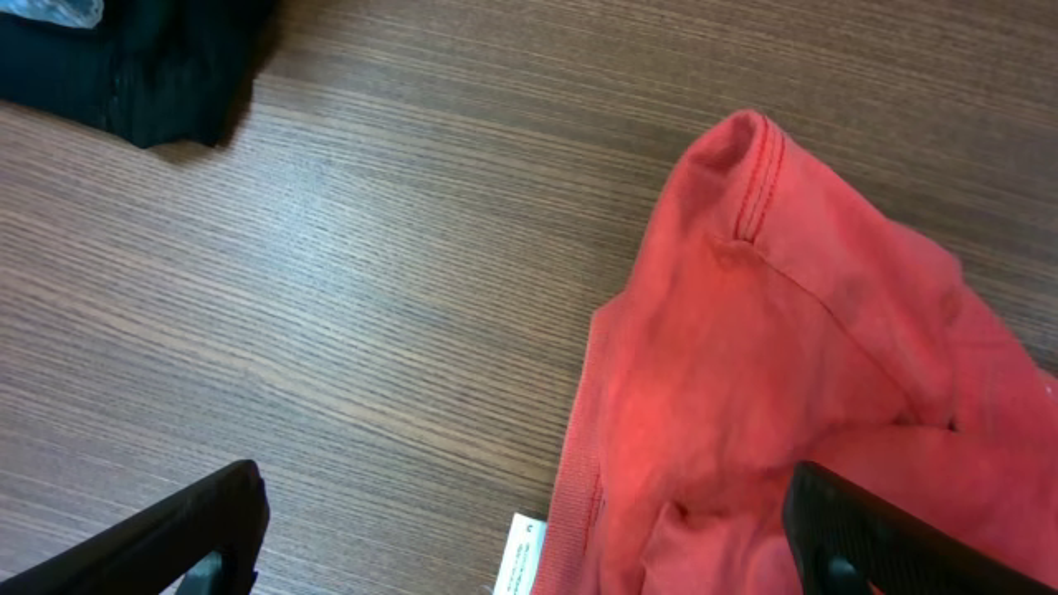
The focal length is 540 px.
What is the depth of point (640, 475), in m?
0.190
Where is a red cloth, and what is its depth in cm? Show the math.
Position in the image: (799, 341)
Opposite edges: (587, 353), (1025, 353)
Span in the image = 1025 - 587 = 438 px
True span ~ 15.4 cm
Depth = focal length * true span / span in the image = 540 * 15.4 / 438 = 19.0 cm
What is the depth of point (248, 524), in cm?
9.0
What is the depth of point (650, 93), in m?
0.226
